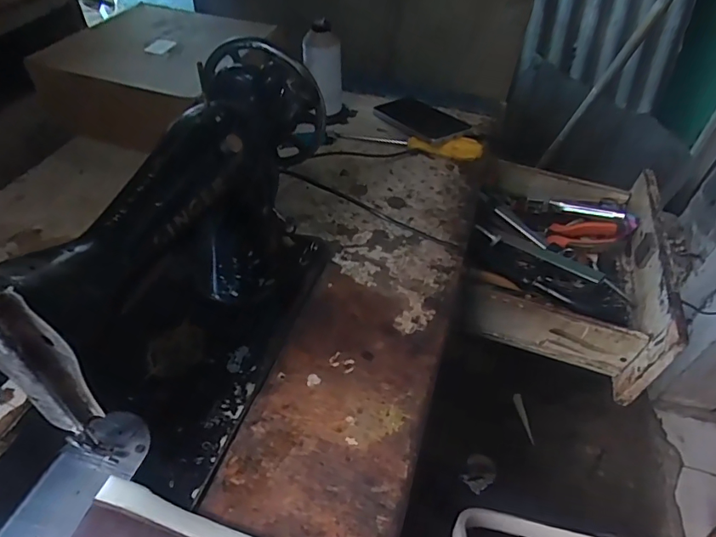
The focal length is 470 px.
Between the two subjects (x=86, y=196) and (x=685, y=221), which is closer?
(x=86, y=196)

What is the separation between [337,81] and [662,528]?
1166 millimetres

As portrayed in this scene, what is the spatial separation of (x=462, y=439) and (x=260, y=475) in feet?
2.821

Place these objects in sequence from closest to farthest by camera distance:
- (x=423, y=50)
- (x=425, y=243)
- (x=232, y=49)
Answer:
(x=232, y=49)
(x=425, y=243)
(x=423, y=50)

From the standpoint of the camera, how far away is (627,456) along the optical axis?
1158 mm

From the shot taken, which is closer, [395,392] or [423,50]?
[395,392]

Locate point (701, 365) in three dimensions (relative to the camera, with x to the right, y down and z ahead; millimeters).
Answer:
(831, 236, 1127)

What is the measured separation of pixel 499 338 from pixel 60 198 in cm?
59.9

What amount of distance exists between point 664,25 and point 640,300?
1.177 meters

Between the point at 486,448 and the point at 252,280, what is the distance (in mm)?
861

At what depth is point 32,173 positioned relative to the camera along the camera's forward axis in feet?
2.072

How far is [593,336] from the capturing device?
1.964 feet

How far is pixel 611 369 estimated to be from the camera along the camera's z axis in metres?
0.630

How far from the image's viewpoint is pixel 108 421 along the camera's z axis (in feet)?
1.307

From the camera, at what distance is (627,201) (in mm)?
791

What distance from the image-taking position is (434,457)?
1100 mm

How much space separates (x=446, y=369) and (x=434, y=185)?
2.277 ft

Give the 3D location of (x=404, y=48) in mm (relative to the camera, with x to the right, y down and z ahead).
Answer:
(102, -482, 1046)

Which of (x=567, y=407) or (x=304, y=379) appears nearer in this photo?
(x=304, y=379)

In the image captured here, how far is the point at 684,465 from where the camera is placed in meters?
1.143

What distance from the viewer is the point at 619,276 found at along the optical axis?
2.309 feet

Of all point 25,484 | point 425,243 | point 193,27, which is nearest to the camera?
point 25,484

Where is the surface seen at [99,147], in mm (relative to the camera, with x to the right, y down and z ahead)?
(-362, -170, 676)
